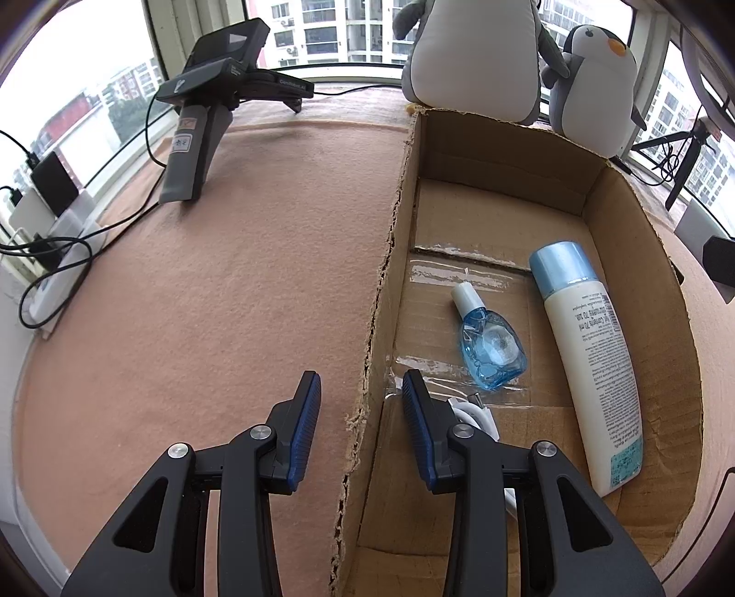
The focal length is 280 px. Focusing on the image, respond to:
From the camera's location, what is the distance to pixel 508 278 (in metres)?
0.140

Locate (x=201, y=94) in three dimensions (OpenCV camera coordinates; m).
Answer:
(-0.126, -0.163, 0.146)

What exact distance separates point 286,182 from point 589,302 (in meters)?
0.202

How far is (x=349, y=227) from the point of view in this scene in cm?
16.2

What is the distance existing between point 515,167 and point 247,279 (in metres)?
0.183

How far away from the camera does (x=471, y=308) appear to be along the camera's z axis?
0.400ft

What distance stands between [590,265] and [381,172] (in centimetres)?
15.0

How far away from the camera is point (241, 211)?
17.4 centimetres

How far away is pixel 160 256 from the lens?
15.9cm

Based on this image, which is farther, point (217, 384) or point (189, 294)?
point (189, 294)

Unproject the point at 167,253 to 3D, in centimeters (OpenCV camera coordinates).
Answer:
(-13.6, -3.5, 16.0)

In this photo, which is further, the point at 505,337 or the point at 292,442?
the point at 505,337

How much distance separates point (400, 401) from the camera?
0.112m

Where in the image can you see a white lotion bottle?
(588, 363)

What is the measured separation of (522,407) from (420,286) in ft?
0.252

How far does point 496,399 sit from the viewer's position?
111mm

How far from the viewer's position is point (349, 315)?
13.5 cm

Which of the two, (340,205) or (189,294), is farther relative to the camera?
(340,205)
